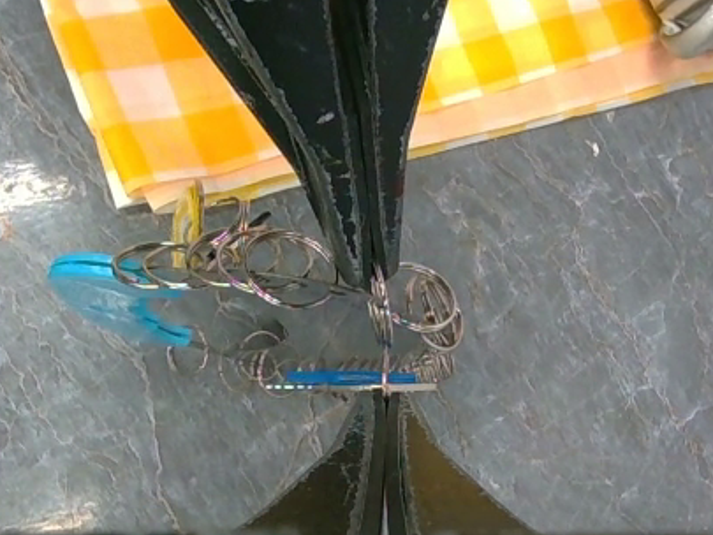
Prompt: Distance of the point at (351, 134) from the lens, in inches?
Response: 5.0 inches

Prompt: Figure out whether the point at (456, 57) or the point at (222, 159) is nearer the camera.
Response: The point at (222, 159)

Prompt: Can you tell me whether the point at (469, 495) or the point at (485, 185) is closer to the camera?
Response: The point at (469, 495)

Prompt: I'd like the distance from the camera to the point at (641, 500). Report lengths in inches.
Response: 14.8 inches

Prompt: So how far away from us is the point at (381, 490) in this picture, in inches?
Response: 3.6 inches

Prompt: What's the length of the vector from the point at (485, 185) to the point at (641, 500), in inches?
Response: 7.9 inches

